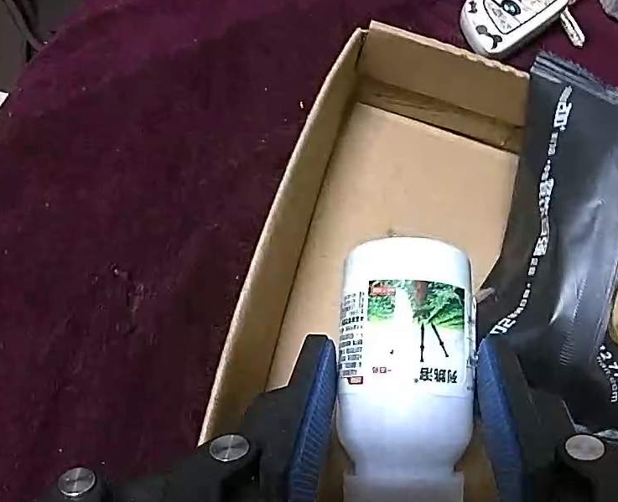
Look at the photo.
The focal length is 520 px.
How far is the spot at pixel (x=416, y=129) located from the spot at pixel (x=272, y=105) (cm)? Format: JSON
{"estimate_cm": 5.6}

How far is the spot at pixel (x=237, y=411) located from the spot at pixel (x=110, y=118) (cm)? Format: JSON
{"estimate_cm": 10.9}

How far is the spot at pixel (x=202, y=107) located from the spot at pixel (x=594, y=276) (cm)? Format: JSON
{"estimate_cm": 13.9}

